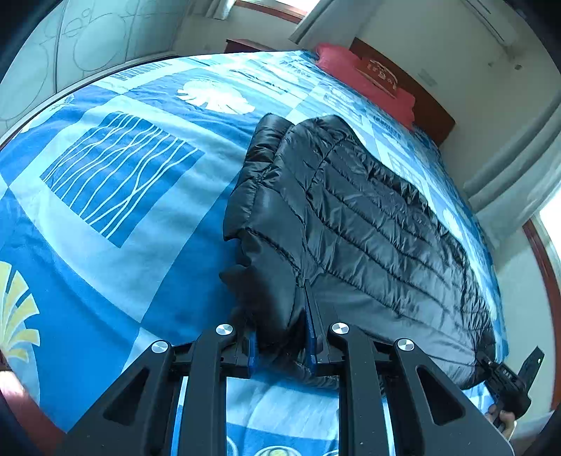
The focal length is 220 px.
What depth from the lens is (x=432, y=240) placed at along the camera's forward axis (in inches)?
9.60

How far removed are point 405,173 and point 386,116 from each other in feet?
2.342

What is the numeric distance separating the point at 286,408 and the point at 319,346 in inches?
4.23

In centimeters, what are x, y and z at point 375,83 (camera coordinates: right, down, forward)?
(62.3, -102.6, 108.4)

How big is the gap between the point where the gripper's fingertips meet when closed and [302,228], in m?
0.045

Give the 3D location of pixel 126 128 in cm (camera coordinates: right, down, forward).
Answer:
(-19.3, -13.0, 18.6)

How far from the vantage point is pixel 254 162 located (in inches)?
6.62

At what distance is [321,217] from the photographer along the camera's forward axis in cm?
17.8

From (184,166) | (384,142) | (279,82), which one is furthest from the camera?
(384,142)

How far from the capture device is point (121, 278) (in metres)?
0.124

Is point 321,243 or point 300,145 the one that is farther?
point 300,145

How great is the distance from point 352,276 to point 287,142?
0.135 metres

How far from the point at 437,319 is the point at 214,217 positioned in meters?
0.266

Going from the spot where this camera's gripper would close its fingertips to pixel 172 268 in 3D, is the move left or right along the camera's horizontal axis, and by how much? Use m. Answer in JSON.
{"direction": "left", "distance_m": 0.085}

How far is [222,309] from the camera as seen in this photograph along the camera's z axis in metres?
0.152

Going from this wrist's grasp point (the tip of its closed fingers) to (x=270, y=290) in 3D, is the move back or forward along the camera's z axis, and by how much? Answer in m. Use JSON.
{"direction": "back", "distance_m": 0.033}

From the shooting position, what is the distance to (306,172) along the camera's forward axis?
0.618 ft

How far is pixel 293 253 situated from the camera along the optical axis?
12.2 cm

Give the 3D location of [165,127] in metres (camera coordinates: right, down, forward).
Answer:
(-0.149, -0.136, 0.217)

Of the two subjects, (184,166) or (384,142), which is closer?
(184,166)

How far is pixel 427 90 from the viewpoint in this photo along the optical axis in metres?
1.224

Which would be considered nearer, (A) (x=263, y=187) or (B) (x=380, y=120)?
(A) (x=263, y=187)

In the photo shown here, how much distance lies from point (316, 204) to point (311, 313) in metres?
0.111

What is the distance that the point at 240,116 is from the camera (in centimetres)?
29.8

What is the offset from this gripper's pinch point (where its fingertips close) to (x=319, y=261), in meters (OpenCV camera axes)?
(0.028, -0.015, 0.028)

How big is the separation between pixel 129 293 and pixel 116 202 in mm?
84

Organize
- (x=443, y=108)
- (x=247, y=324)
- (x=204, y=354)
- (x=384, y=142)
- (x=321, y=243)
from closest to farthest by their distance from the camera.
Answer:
(x=204, y=354)
(x=247, y=324)
(x=321, y=243)
(x=384, y=142)
(x=443, y=108)
